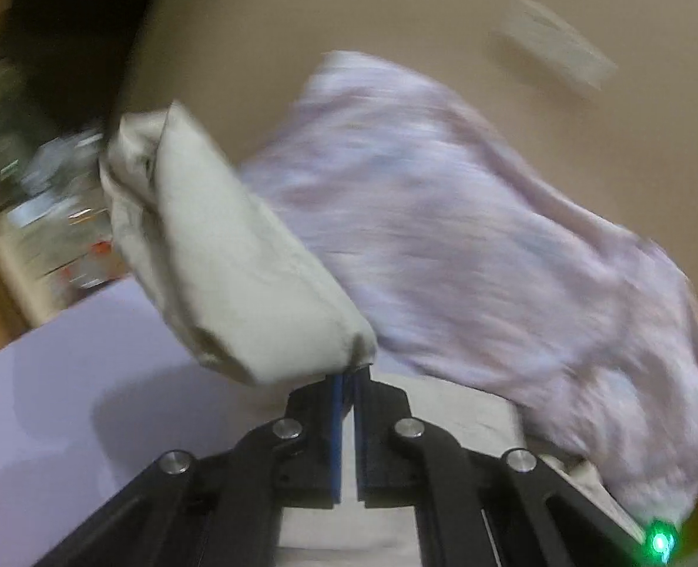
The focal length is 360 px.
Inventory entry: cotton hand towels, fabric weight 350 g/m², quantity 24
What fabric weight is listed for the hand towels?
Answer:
350 g/m²
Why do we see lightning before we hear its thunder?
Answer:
Light travels much faster than sound, so the flash reaches us first.
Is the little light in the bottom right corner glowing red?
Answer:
No, it is glowing green.
Where along the depth axis is pixel 63,180, counting from the camera? Measure in inches. Return JSON.
Answer:
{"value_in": 20.4}
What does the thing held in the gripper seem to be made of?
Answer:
Soft fabric
How far does the pale lilac sheet near 57,415 lie from the point of view of this shot? Measure in inches. Return JSON.
Answer:
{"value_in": 7.7}
Find the depth of the pink-lilac duvet near 468,239. Measure in inches. Return JSON.
Answer:
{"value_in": 16.8}
Give the depth of pixel 485,221 relative to the camera. Measure in inches. Return JSON.
Answer:
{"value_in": 16.6}
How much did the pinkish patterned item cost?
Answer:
I can't tell its price from a photo.
